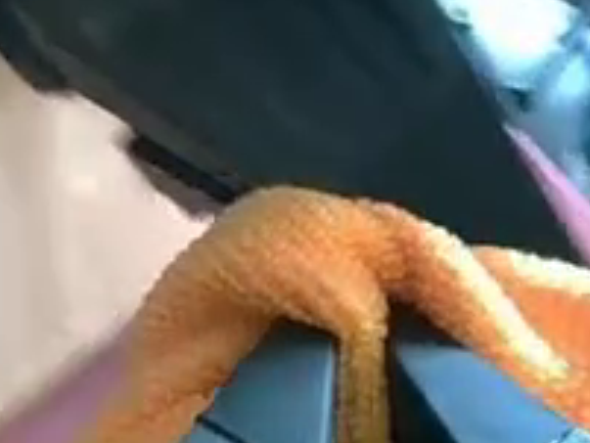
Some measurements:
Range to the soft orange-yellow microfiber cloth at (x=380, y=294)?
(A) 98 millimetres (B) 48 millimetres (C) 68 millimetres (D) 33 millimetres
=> A
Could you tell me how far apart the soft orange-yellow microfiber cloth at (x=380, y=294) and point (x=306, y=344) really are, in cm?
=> 1.1 centimetres
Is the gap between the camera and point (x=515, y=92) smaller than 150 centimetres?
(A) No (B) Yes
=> A
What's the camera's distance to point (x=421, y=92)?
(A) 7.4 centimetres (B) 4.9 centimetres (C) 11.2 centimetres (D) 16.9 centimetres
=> C
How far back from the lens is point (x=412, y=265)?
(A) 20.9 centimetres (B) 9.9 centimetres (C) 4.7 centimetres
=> B
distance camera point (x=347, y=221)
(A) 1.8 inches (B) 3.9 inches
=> B
